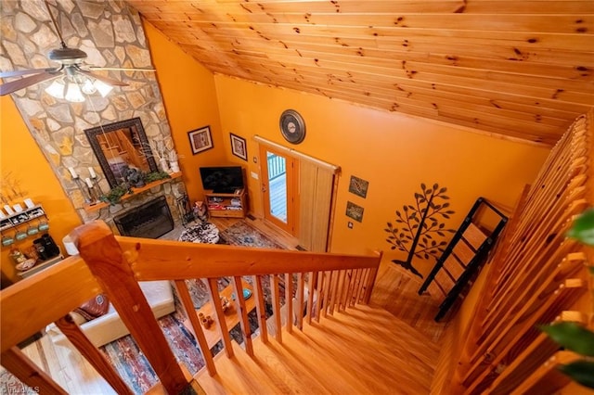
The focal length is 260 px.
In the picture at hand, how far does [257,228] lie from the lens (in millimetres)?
5535

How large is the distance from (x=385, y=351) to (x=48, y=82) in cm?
467

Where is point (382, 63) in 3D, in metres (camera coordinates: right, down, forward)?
(0.69, -1.08, 2.10)

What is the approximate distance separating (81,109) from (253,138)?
248cm

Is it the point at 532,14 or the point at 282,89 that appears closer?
the point at 532,14

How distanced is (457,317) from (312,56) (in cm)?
312

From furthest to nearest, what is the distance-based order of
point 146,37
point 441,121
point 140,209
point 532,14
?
point 140,209, point 146,37, point 441,121, point 532,14

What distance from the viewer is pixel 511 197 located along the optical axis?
2514mm

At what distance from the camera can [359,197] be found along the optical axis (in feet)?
12.3

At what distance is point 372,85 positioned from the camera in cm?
257

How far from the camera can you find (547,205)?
119cm

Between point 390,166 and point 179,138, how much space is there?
3753 millimetres

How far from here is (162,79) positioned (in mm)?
4281

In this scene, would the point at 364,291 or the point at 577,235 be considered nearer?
the point at 577,235

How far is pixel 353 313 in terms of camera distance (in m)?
2.72

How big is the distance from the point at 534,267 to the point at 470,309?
5.39ft

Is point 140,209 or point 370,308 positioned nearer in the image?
point 370,308

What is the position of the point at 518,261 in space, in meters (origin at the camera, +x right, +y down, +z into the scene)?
(1.00, 0.29, 1.18)

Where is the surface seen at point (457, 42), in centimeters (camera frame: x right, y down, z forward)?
(94, -91, 154)

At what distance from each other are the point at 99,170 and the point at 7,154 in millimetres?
980

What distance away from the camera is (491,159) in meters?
2.51

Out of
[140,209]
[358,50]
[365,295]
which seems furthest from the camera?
[140,209]

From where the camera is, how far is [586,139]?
1.20m
